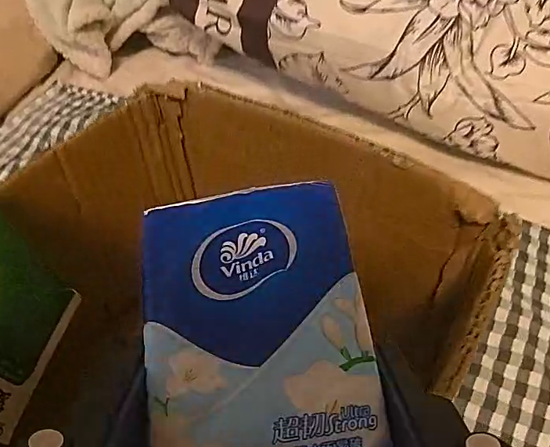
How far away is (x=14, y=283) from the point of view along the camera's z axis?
157 mm

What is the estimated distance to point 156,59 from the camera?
0.645 meters

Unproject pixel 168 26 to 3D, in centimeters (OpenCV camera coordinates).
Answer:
(-14.1, -26.4, 59.8)

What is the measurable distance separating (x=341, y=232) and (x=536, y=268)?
12.34 inches

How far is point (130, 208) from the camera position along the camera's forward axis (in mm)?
308

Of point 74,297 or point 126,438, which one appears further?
point 74,297

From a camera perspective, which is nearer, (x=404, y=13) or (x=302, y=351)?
(x=302, y=351)

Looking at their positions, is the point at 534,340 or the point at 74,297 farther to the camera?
the point at 534,340

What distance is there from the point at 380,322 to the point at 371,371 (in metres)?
0.208

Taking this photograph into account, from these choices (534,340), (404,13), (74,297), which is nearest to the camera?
(74,297)

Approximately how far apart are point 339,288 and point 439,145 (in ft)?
1.336

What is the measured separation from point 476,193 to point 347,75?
0.277 meters

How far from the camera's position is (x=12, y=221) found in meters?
0.239

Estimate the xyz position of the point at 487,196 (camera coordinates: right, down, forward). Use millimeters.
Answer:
(94, -12, 200)

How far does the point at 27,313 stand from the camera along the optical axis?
0.166 m

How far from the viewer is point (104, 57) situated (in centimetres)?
60.7

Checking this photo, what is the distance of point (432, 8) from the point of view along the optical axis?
15.50 inches

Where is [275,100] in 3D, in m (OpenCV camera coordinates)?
(0.001, -0.142, 0.549)

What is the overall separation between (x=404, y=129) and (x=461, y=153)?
0.219 feet

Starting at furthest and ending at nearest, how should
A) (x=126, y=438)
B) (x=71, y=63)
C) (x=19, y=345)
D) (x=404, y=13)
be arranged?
(x=71, y=63)
(x=404, y=13)
(x=19, y=345)
(x=126, y=438)

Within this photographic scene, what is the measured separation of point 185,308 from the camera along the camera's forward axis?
10.8 cm

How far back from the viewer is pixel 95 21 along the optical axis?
0.587m
